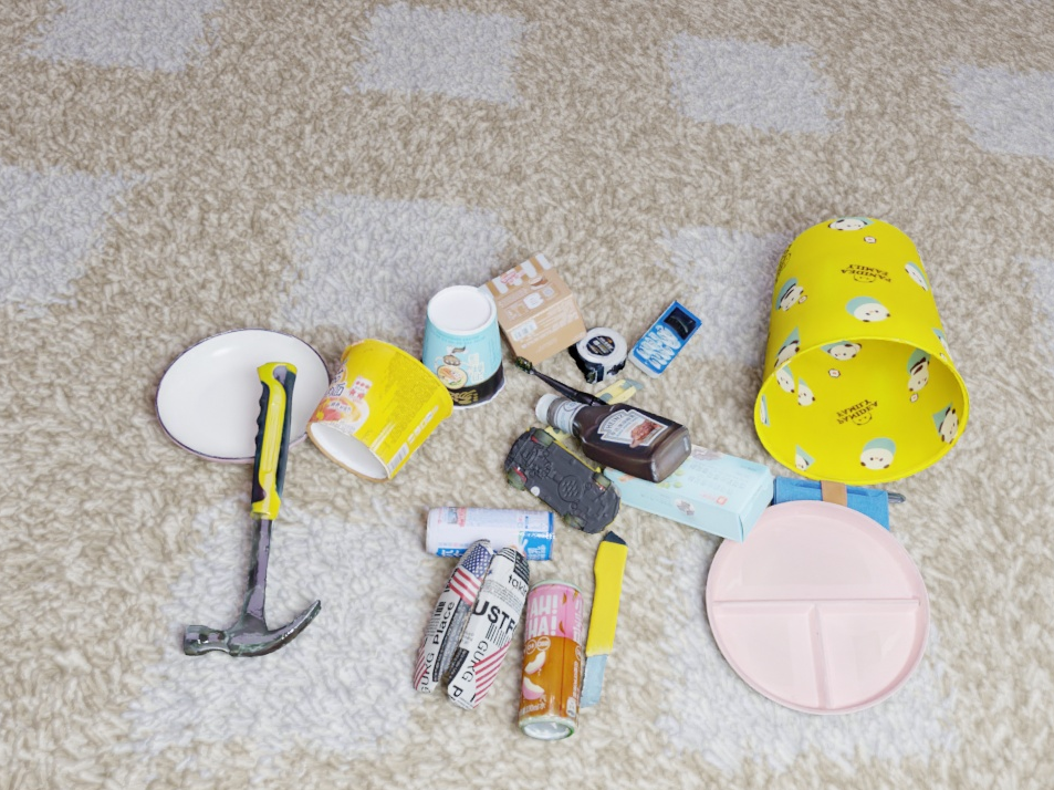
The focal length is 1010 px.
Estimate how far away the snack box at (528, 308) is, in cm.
124.6
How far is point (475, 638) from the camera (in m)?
0.968
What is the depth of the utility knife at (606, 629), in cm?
105.0
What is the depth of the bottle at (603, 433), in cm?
113.5
